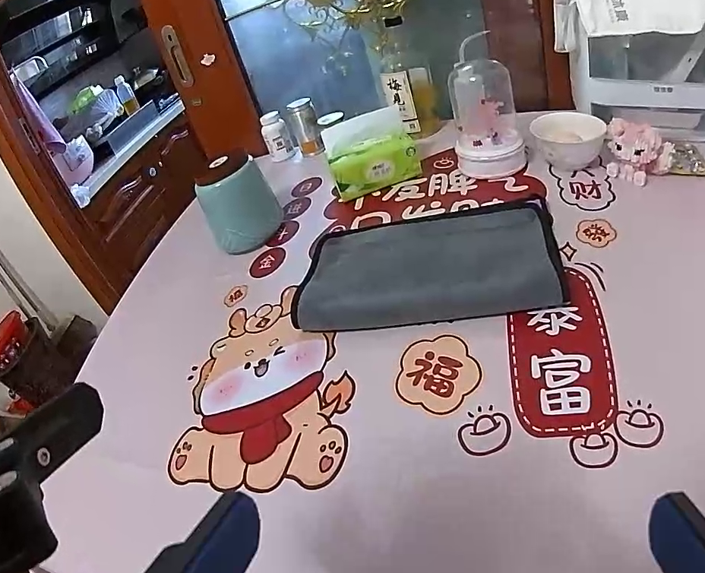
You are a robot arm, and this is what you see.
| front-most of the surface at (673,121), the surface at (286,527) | surface at (286,527) |
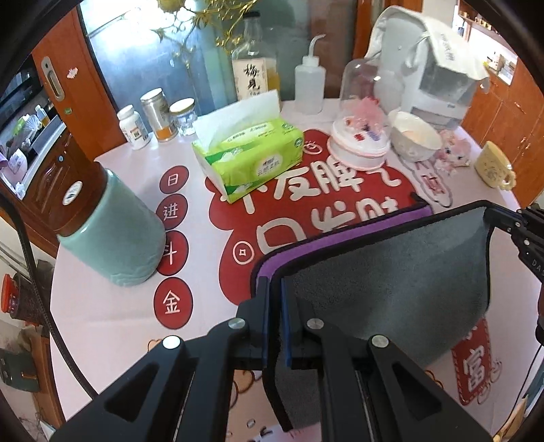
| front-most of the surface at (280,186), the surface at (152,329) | surface at (152,329) |
